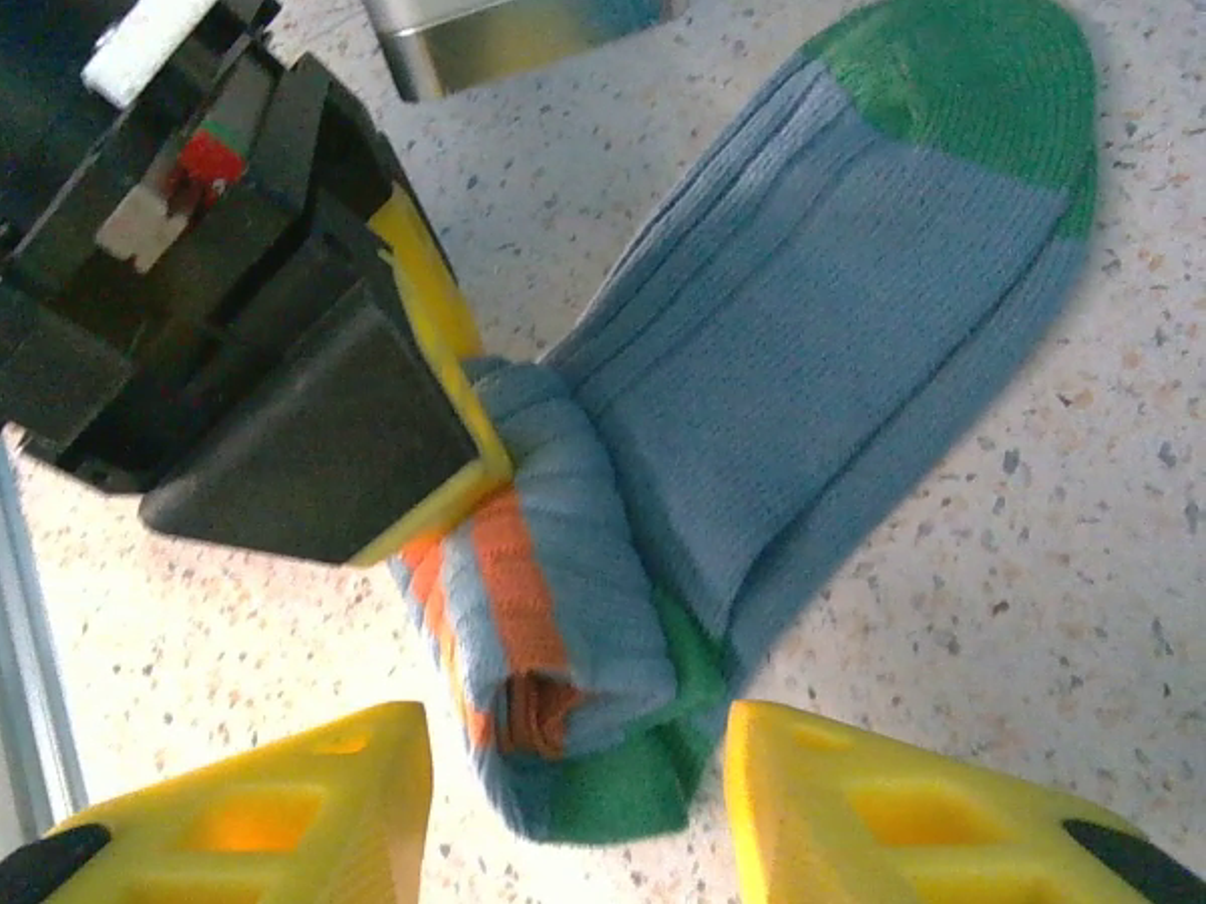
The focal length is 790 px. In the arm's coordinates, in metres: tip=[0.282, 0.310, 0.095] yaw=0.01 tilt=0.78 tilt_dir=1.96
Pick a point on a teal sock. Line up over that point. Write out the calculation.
Teal sock: at (827, 302)
Where the gripper would land: (699, 706)
Error right in the picture ≈ 0.032 m
Error up in the picture ≈ 0.086 m
Picture right, in the arm's axes = (cos(yaw), sin(yaw)) = (cos(0.01), sin(0.01)) = (1.000, 0.010)
Picture up, in the arm's axes = (-sin(yaw), cos(yaw)) = (-0.010, 1.000)
Move = error right · picture right + error up · picture up = 0.032 · (1.000, 0.010) + 0.086 · (-0.010, 1.000) = (0.031, 0.086) m
Goal = tip + move = (0.282, 0.310) + (0.031, 0.086) = (0.313, 0.396) m
Length of the move = √(0.031² + 0.086²) = 0.091 m
Already lined up (within 0.02 m)? 0.091 ≥ 0.02, so no
